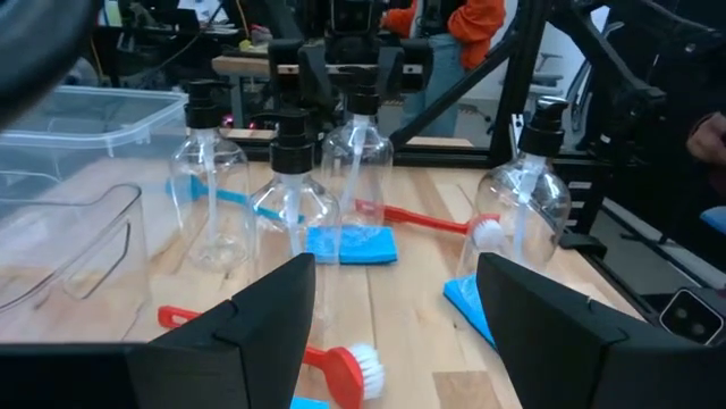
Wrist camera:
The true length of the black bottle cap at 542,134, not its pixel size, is 4.1cm.
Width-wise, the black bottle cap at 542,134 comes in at 2.6cm.
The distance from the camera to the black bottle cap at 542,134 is 26.3cm.
